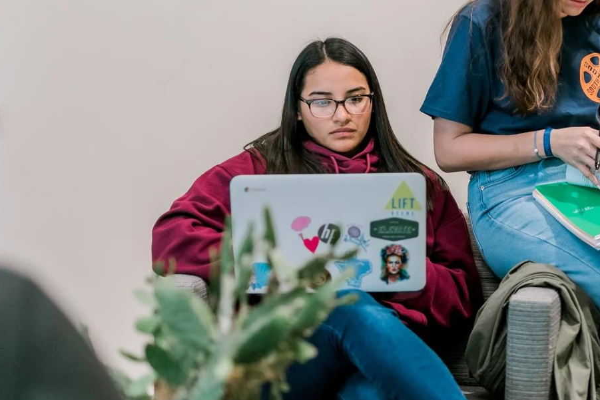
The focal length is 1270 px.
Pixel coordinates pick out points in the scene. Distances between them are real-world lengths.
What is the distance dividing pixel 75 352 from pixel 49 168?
2499 mm

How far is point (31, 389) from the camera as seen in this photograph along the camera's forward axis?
71 cm

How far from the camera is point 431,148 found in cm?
376

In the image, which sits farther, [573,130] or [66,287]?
[66,287]

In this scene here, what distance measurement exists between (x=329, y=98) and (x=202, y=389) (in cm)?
133

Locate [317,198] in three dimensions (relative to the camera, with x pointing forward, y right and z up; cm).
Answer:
(226, 3, 0)

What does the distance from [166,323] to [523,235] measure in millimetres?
1381

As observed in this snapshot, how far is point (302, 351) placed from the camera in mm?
1315

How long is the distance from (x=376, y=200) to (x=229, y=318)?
0.93m

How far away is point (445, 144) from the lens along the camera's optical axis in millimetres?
2749

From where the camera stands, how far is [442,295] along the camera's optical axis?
96.4 inches

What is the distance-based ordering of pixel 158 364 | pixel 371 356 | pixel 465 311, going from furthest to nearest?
pixel 465 311
pixel 371 356
pixel 158 364

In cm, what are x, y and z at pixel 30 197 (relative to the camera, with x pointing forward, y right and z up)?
(315, -65, 1)

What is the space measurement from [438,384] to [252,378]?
795 millimetres

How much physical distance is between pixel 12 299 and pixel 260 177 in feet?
5.08

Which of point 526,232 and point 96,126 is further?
point 96,126

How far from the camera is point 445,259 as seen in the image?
2.55 m

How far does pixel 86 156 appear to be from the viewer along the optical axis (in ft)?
10.6

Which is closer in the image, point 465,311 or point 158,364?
point 158,364

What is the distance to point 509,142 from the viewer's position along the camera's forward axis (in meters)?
2.66

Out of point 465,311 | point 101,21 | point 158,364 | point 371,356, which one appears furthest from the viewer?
point 101,21

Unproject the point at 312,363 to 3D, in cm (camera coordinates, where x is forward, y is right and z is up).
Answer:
(222, 2, -28)

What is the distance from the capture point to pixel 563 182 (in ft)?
8.56
